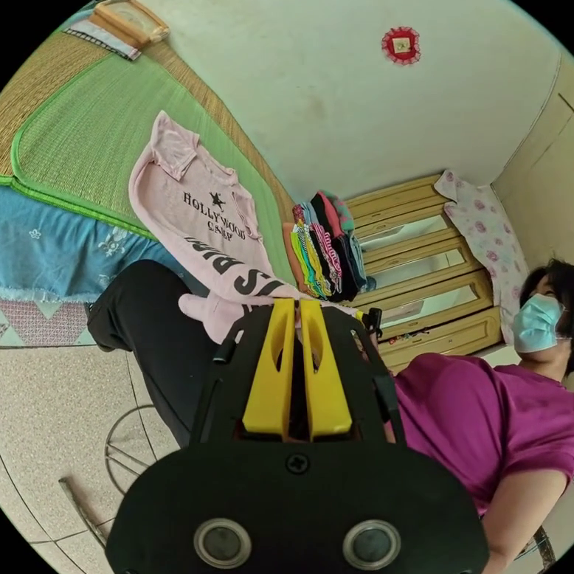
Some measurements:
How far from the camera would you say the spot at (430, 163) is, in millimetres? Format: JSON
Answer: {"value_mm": 2097}
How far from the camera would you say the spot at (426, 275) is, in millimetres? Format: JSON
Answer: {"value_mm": 2222}
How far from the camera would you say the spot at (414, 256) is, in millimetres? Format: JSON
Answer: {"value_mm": 2300}
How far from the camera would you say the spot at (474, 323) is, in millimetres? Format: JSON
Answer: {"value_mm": 1845}
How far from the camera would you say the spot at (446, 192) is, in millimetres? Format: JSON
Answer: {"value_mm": 2138}
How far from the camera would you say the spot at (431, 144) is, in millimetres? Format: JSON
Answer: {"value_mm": 1766}
